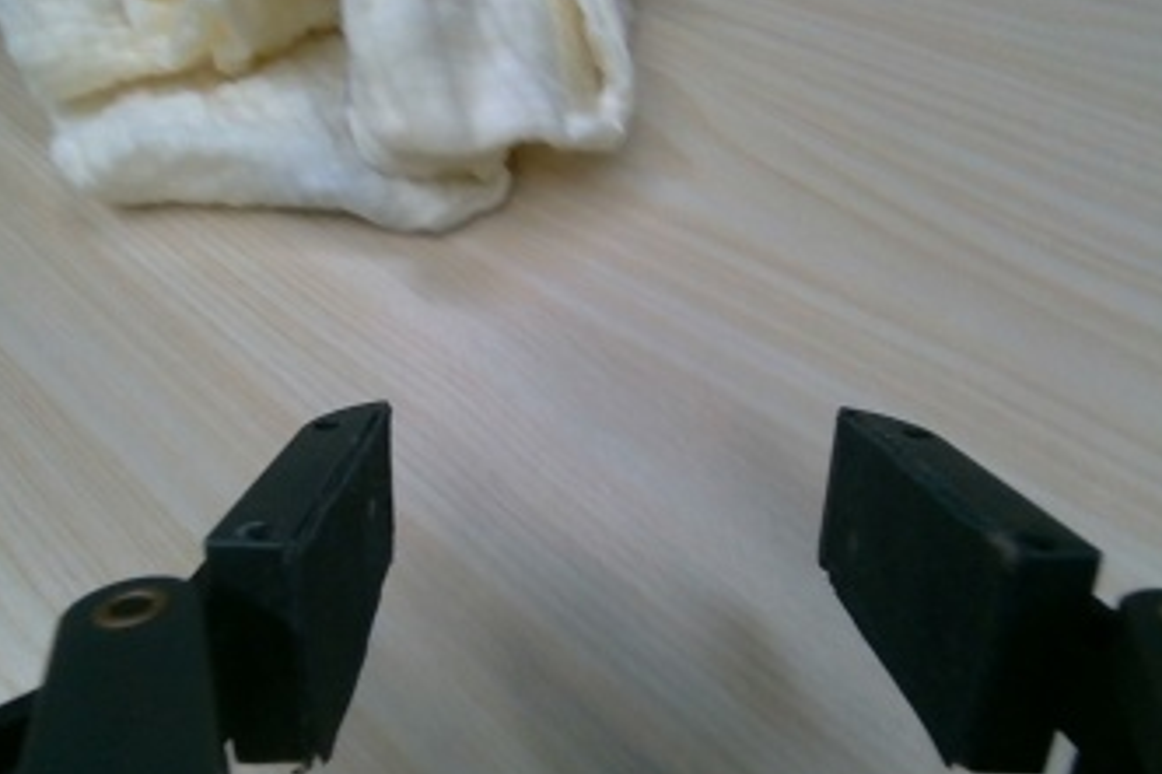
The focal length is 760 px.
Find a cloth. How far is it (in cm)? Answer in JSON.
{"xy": [320, 85], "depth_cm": 17.8}
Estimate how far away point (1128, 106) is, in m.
0.19
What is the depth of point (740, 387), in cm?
14.6
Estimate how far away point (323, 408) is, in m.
0.15
